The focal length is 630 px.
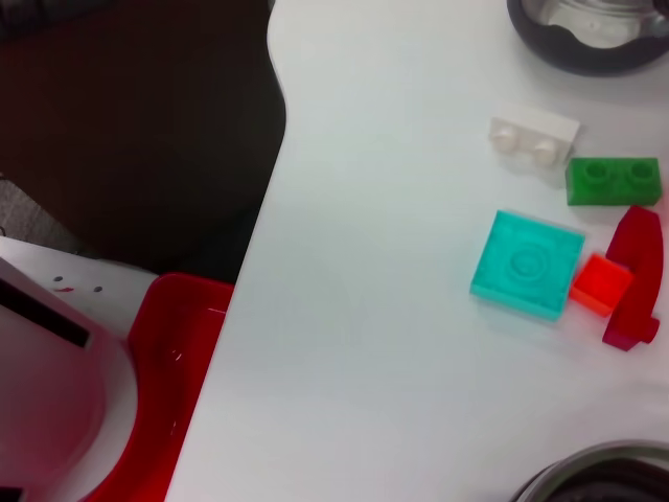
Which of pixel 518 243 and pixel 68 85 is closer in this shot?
pixel 518 243

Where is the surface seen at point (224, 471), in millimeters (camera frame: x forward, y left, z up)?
(217, 40, -73)

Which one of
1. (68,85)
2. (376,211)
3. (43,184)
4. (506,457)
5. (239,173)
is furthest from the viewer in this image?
(239,173)

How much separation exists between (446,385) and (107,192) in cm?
68.1

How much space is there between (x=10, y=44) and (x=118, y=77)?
114 millimetres

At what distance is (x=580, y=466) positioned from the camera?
0.188 metres

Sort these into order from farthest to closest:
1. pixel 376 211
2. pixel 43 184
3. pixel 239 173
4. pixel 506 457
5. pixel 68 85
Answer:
pixel 239 173
pixel 43 184
pixel 68 85
pixel 376 211
pixel 506 457

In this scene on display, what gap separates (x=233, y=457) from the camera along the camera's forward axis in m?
0.218

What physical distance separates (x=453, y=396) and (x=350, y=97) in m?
0.131

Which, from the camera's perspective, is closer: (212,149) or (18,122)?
(18,122)

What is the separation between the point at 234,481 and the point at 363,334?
0.218 ft

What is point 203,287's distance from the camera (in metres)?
0.701

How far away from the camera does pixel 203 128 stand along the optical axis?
31.79 inches

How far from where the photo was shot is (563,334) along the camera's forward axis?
0.725 feet

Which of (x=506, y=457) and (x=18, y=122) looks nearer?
(x=506, y=457)

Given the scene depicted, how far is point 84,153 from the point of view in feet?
2.402

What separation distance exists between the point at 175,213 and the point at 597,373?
774 mm

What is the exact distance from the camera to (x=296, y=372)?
8.92 inches

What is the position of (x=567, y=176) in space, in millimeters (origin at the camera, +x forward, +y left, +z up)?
(241, -85, 30)

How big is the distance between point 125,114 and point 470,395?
0.615m

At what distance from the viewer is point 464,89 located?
0.264 m

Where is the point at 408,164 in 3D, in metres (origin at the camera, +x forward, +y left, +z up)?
(0.254, -0.027, 0.036)

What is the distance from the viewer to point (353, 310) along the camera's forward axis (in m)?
0.233
